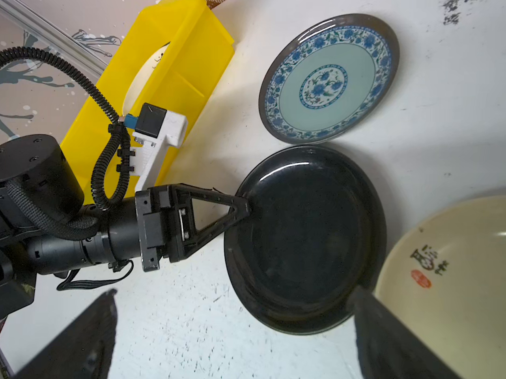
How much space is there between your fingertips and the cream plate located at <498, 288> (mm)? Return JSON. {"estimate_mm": 168}
